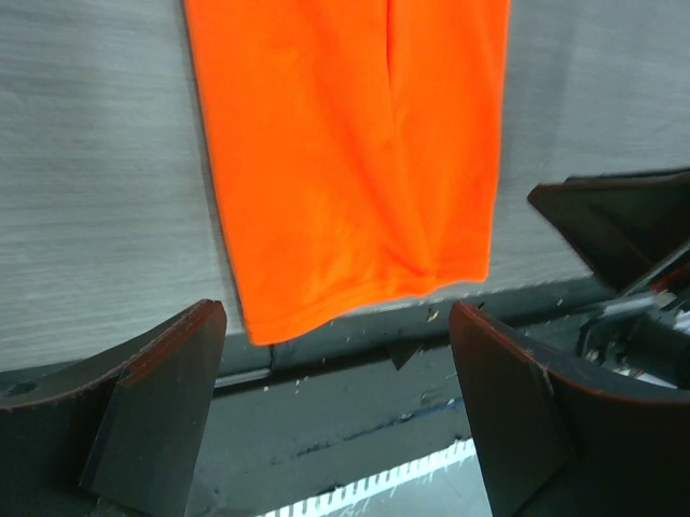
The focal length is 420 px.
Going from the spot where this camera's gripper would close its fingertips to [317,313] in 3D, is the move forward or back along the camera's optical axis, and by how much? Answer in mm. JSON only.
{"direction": "forward", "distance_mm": 110}

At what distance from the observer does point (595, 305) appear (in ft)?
1.511

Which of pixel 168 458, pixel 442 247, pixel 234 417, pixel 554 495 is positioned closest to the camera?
pixel 554 495

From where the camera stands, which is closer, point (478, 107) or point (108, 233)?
point (108, 233)

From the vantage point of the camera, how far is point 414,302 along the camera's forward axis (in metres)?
0.328

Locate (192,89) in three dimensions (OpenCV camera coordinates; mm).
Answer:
(-77, -85, 210)

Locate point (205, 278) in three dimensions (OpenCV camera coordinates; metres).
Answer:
(-0.080, 0.010, 0.240)

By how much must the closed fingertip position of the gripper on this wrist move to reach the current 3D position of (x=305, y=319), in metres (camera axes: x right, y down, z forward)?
(-0.021, 0.017, 0.106)

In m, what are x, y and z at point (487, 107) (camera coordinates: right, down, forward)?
(0.097, -0.105, 0.287)

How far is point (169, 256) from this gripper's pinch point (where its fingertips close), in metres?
0.122

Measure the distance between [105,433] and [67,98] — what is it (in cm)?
17.3

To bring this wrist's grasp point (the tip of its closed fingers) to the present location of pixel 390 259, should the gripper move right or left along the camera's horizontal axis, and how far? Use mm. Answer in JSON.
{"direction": "right", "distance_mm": 33}

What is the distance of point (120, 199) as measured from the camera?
20.8 centimetres

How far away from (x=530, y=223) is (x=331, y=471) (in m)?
0.262

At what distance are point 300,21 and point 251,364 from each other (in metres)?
0.207

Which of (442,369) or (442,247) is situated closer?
(442,247)

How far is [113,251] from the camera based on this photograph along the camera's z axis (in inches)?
8.38

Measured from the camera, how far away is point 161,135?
209mm

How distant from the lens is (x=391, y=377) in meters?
0.332

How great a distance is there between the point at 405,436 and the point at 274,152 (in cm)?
26.2

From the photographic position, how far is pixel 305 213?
0.246m

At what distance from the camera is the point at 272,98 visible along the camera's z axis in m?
0.214

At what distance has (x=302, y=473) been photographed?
31.2cm

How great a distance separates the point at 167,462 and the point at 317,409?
213 millimetres

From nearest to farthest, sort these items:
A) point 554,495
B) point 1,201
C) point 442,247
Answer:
1. point 554,495
2. point 1,201
3. point 442,247

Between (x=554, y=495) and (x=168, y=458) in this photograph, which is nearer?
(x=554, y=495)

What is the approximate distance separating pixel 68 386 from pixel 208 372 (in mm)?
58
